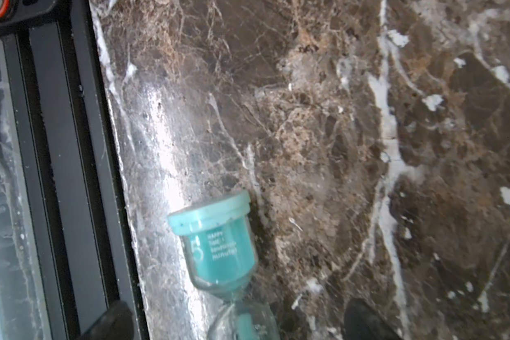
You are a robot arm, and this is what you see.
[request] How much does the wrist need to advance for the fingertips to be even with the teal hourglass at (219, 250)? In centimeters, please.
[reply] 3.4 centimeters
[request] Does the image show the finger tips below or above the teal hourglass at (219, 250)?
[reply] below
